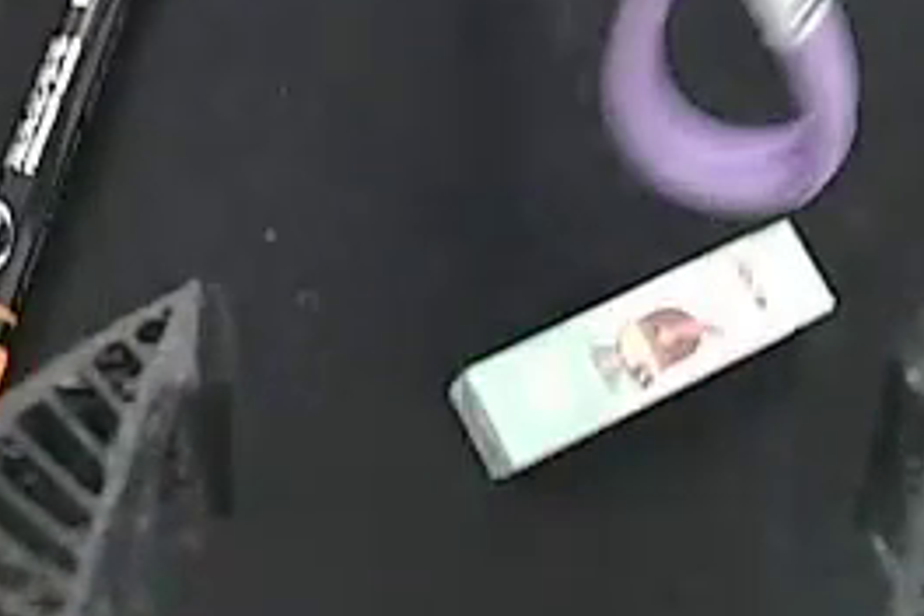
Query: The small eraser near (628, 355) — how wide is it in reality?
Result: That'd be about 0.017 m.
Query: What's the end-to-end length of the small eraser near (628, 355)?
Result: I'd guess 0.064 m.
